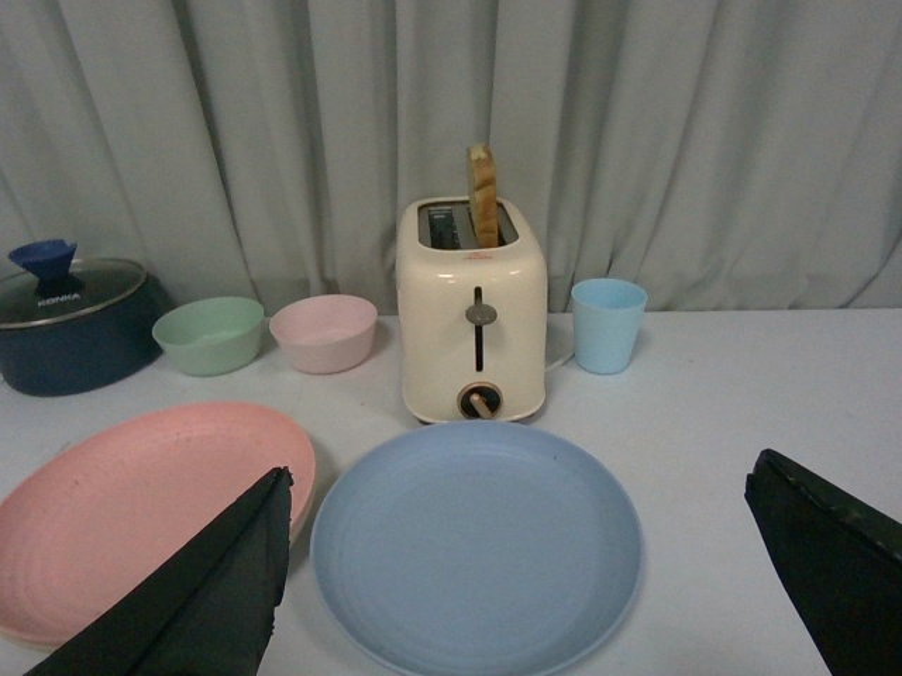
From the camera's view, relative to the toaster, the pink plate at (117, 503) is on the left.
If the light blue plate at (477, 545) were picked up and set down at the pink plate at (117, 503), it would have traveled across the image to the left.
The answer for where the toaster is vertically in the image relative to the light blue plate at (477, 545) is up.
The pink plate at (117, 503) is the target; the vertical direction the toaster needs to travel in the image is down.
